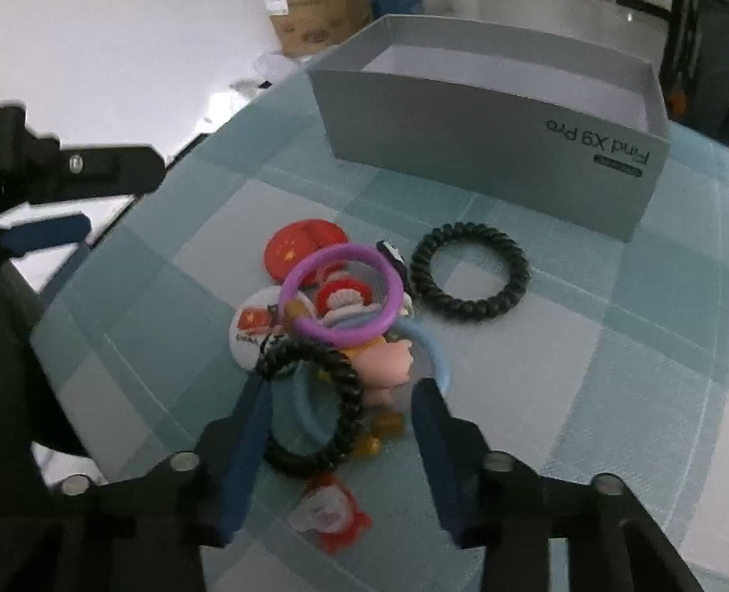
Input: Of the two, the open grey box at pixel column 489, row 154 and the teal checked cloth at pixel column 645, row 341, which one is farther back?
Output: open grey box
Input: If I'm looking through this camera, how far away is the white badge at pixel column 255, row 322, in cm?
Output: 16.5
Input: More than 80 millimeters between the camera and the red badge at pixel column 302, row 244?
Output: Yep
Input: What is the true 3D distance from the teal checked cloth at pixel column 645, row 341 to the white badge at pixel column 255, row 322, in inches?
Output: 6.8
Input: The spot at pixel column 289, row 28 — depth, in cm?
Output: 90.4
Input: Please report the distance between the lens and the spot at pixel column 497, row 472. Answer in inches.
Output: 2.7
